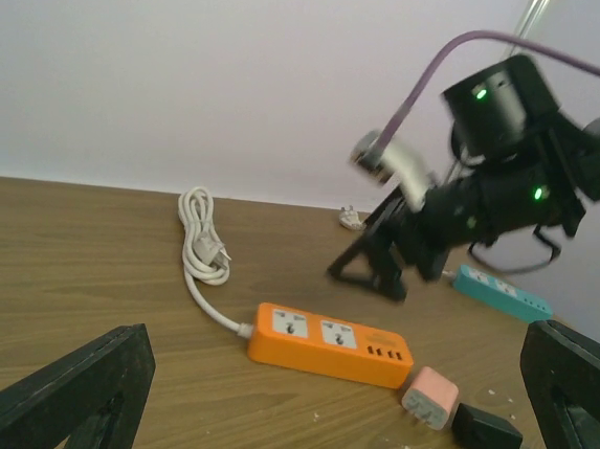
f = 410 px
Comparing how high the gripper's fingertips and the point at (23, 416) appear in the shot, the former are higher.
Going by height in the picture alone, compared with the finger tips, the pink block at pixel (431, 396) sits lower.
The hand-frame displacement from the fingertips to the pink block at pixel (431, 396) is 89mm to the right, 250mm down and 191mm forward.
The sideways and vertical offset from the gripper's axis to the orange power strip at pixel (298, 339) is 32mm to the left and 199mm down.
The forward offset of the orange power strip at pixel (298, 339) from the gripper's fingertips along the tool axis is 210mm.
